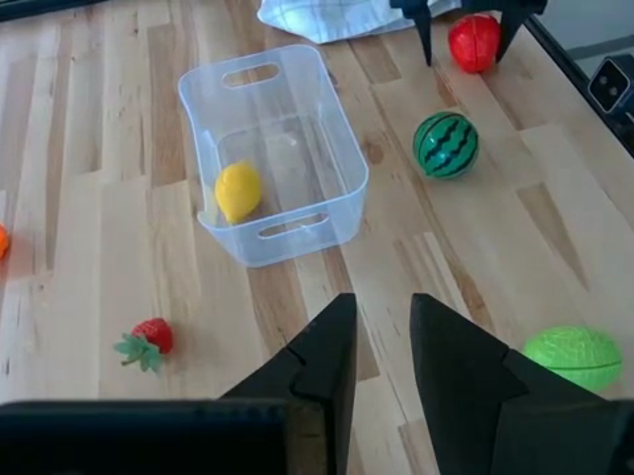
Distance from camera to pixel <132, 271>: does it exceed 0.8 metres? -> no
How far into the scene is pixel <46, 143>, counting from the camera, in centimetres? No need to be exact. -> About 51 centimetres from the camera.
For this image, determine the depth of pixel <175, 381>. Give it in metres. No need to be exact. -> Approximately 0.35 metres.
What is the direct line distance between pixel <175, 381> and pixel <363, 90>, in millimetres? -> It's about 368 millimetres.
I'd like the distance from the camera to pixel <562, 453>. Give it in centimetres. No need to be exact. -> Somewhere near 4 centimetres.
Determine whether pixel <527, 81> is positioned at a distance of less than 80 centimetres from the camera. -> yes
